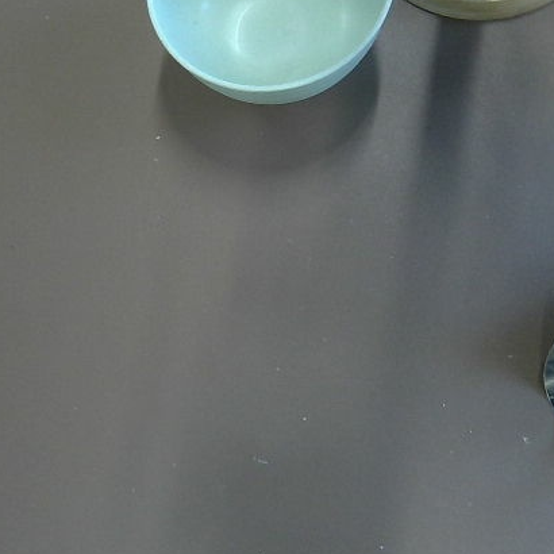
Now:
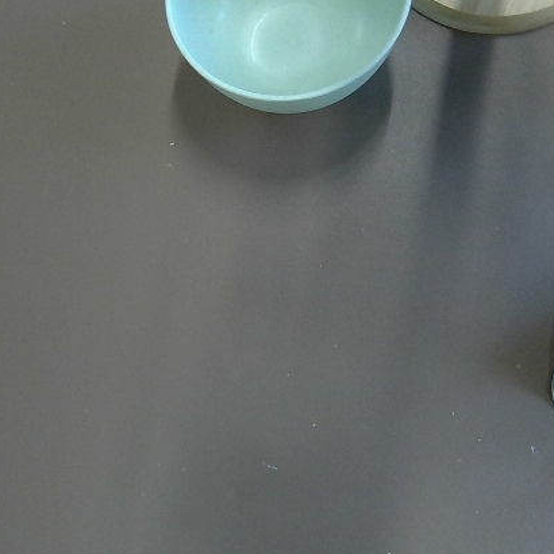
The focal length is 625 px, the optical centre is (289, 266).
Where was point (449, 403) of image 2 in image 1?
[440, 394]
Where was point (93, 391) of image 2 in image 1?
[82, 388]
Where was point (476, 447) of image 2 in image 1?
[468, 439]
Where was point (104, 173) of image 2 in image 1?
[90, 168]
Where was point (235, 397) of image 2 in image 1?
[225, 392]
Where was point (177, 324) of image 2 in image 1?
[165, 320]
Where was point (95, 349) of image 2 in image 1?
[83, 346]
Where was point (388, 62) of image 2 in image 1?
[374, 51]
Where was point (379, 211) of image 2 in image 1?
[367, 202]
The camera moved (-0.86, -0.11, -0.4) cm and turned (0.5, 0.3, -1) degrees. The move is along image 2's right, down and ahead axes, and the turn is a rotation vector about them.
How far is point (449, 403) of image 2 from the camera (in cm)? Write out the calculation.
Match in image 1: (440, 394)
Lens distortion: small
With the camera's turn undone = (440, 394) rotated by (-0.5, -0.3, 1) degrees = (435, 402)
Disparity in x = 435 - 449 = -14 px
Pixels from centre = 435 - 289 = 146 px
Depth = (focal length * move right - pixels from centre * move ahead) / disparity = (625 * (-0.86) - 146 * (-0.4)) / (-14) = (-537.5 - (-58.4)) / (-14) = -479.1 / (-14) = 34.2 cm
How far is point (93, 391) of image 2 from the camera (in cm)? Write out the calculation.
Match in image 1: (82, 388)
Lens distortion: small
With the camera's turn undone = (82, 388) rotated by (-0.5, -0.3, 1) degrees = (76, 390)
Disparity in x = 76 - 93 = -17 px
Pixels from centre = 76 - 289 = -213 px
Depth = (focal length * move right - pixels from centre * move ahead) / disparity = (625 * (-0.86) - (-213) * (-0.4)) / (-17) = (-537.5 - 85.2) / (-17) = -622.7 / (-17) = 36.6 cm
